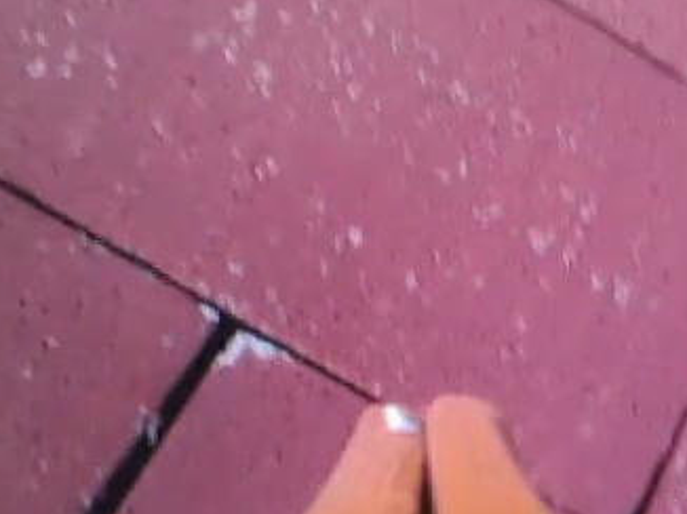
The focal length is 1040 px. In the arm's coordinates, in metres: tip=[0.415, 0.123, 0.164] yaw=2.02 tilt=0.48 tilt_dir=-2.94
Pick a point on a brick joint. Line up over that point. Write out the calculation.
Brick joint: at (293, 354)
Going straight down, the gripper lands at: (351, 393)
Error right in the picture ≈ -0.014 m
Error up in the picture ≈ 0.009 m
Picture right, in the arm's axes = (cos(yaw), sin(yaw)) = (cos(2.02), sin(2.02)) = (-0.434, 0.901)
Picture up, in the arm's axes = (-sin(yaw), cos(yaw)) = (-0.901, -0.434)
Move = error right · picture right + error up · picture up = -0.014 · (-0.434, 0.901) + 0.009 · (-0.901, -0.434) = (-0.002, -0.017) m
New position = tip + move = (0.415, 0.123) + (-0.002, -0.017) = (0.413, 0.106) m
Length of the move = √((-0.002)² + (-0.017)²) = 0.017 m
Lined up to begin with (within 0.02 m)? 0.017 < 0.02, so yes
